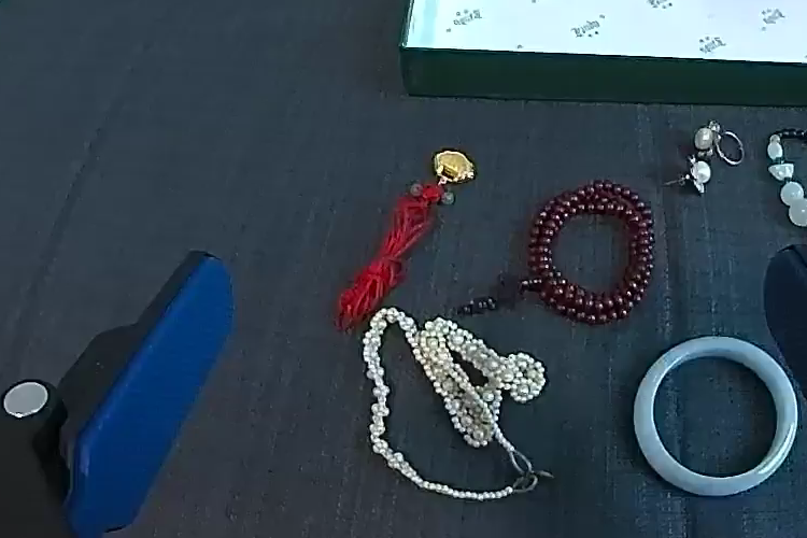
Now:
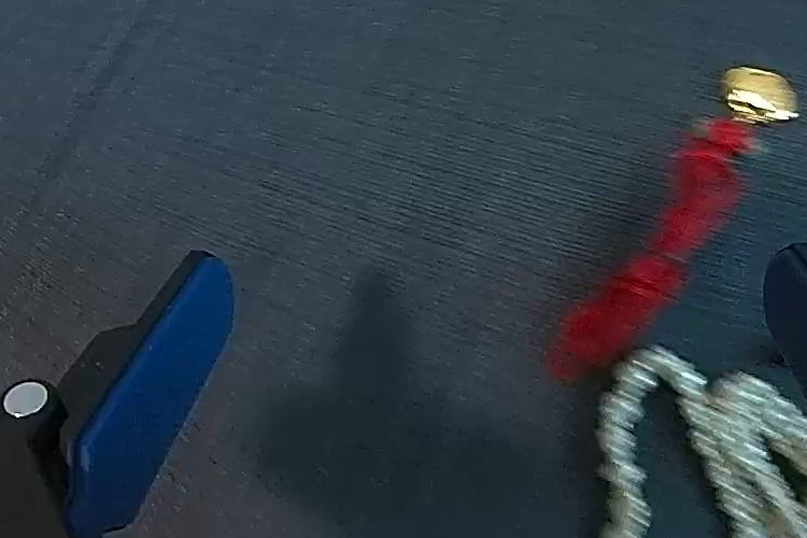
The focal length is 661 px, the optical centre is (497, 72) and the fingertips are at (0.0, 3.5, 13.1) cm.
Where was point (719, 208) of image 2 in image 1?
[421, 233]
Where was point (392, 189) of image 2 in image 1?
[248, 245]
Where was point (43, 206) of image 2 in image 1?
[45, 280]
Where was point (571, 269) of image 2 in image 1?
[345, 274]
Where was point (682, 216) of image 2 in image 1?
[399, 240]
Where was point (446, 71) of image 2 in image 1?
[273, 177]
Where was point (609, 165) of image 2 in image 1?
[365, 218]
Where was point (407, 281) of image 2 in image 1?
[261, 291]
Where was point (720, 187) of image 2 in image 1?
[422, 222]
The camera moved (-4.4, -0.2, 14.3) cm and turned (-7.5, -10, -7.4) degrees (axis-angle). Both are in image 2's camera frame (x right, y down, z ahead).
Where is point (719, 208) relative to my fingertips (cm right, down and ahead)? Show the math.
Match in image 1: (421, 233)
Lens distortion: too large to triangulate
Depth by eye ≈ 15.6 cm
Right of the camera ≈ 5.5 cm
Down from the camera ≈ 3.4 cm
Offset = (right, down, depth) - fingertips = (5.5, 3.4, 15.6) - (0.0, 3.5, 13.1) = (5.5, -0.1, 2.5) cm
Between the fingers? no
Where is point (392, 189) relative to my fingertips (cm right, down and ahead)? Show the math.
Match in image 1: (248, 245)
Lens distortion: too large to triangulate
Depth by eye ≈ 17.2 cm
Right of the camera = (x - centre x) * depth / focal length = (392 - 497) * 17.2 / 661 = -2.7 cm
Down from the camera = (y - centre y) * depth / focal length = (189 - 72) * 17.2 / 661 = 3.0 cm
Offset = (right, down, depth) - fingertips = (-2.7, 3.0, 17.2) - (0.0, 3.5, 13.1) = (-2.7, -0.5, 4.1) cm
Between the fingers? no
